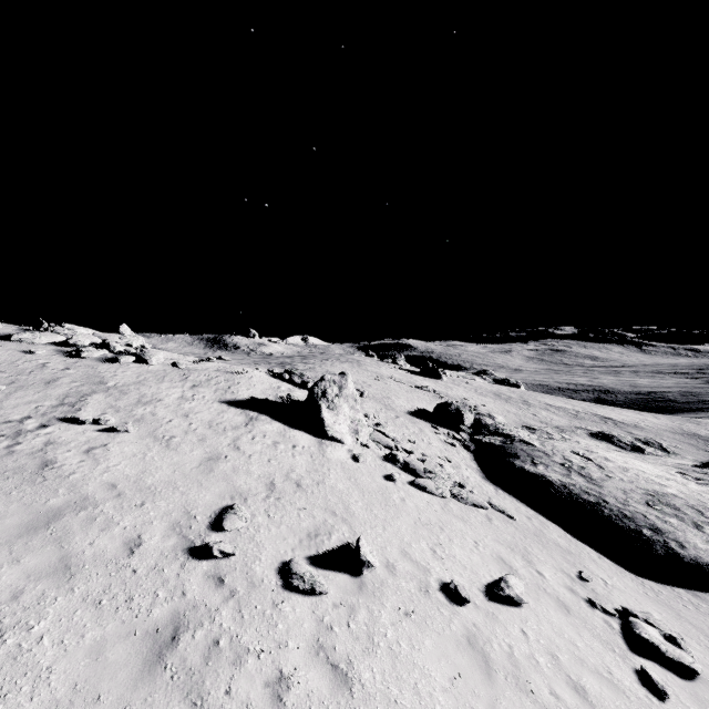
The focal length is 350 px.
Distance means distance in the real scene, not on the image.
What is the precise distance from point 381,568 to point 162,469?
271 inches

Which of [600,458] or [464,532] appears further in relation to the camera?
[600,458]

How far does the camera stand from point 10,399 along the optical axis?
12.4m

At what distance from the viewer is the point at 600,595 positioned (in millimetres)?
10844

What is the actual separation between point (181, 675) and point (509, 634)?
682cm

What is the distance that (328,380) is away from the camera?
1800 cm

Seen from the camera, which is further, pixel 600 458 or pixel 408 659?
pixel 600 458

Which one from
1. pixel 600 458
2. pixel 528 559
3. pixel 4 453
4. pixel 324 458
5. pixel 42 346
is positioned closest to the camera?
pixel 4 453

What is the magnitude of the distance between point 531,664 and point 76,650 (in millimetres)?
8322

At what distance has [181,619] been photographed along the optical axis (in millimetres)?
6191

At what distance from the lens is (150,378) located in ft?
56.5

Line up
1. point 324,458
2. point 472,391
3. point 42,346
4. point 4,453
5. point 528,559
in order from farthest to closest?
point 472,391 > point 42,346 > point 324,458 > point 528,559 > point 4,453

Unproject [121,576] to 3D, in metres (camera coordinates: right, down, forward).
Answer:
(-4.45, 4.23, 6.76)

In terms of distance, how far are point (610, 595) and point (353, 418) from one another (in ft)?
37.7

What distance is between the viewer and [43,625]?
18.3ft

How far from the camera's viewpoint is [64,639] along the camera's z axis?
5453 millimetres

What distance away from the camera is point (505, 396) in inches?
2189

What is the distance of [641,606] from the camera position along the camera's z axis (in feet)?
35.9

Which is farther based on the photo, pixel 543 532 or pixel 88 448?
pixel 543 532

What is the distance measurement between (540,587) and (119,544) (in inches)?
434

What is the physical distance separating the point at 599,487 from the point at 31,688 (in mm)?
21210

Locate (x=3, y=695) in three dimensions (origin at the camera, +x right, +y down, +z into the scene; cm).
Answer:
(-458, 445, 463)

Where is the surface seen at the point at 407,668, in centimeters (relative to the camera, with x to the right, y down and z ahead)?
(95, 568, 641)
